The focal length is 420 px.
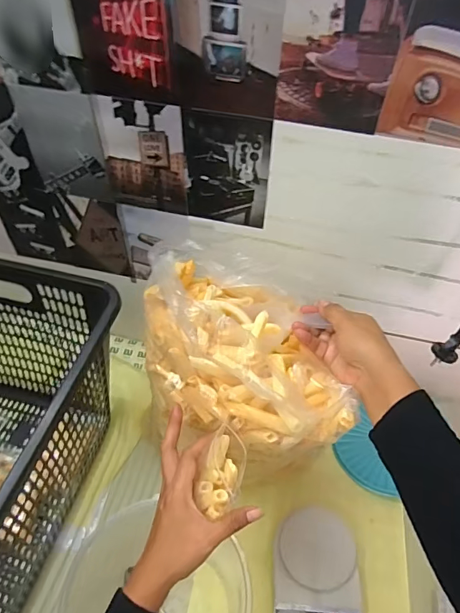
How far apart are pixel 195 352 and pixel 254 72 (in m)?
0.318

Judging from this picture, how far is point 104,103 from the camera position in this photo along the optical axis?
0.567 metres

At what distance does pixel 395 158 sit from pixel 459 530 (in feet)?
1.332

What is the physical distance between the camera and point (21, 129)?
631 mm

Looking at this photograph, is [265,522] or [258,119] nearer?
[258,119]

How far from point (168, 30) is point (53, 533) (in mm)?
712

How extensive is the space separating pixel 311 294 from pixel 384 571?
1.481 ft

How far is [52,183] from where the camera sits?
68.5cm

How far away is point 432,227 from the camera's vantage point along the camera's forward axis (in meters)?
0.565

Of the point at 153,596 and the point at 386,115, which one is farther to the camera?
the point at 386,115

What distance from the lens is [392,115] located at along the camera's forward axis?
0.479 m

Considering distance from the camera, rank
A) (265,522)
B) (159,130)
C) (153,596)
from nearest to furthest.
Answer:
(153,596), (159,130), (265,522)

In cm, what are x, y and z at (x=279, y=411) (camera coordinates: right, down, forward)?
(5.2, 11.0, 43.2)

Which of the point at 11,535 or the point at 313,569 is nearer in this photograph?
the point at 11,535

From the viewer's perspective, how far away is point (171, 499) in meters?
0.404

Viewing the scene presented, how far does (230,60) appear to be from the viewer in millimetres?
487

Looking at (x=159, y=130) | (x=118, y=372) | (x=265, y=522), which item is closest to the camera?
(x=159, y=130)

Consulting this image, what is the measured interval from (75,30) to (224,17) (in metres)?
0.178

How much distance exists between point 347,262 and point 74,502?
0.596m

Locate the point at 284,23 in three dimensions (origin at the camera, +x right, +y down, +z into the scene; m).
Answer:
(0.055, -0.286, 0.450)

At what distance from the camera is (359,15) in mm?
425

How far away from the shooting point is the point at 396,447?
399mm

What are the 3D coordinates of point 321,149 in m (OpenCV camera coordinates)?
(0.113, -0.191, 0.532)
